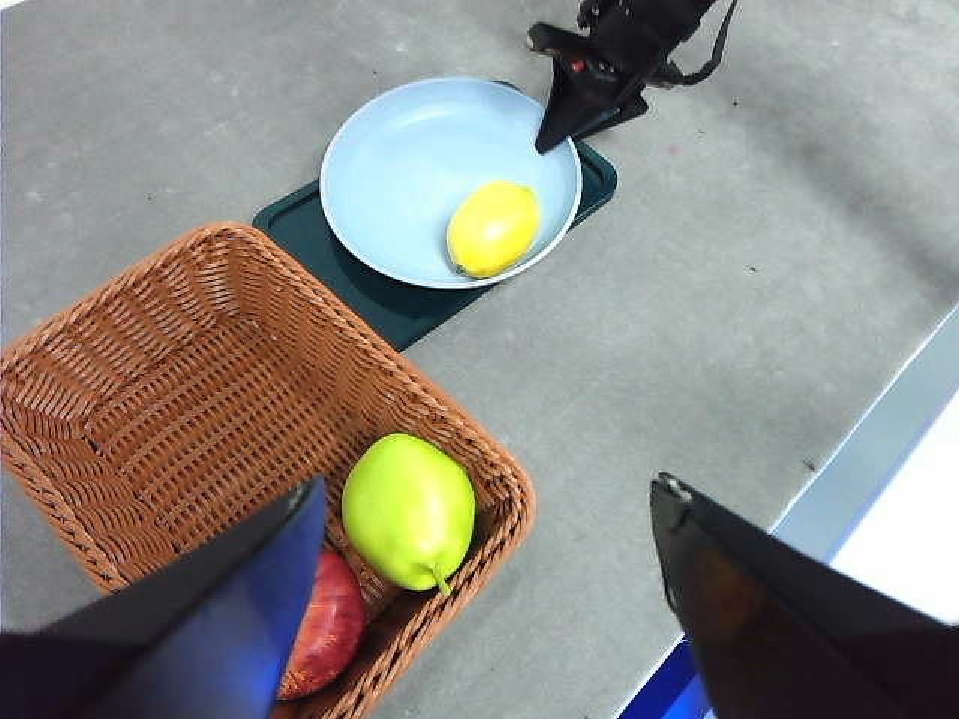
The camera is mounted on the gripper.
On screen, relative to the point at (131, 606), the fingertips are higher.
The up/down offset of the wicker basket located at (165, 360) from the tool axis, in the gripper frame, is 9 centimetres down.
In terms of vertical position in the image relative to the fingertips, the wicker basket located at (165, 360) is further up.
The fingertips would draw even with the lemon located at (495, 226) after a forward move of 36 centimetres.
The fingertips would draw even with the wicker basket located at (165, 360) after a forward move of 32 centimetres.
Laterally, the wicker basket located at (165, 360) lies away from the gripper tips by 22 centimetres left.
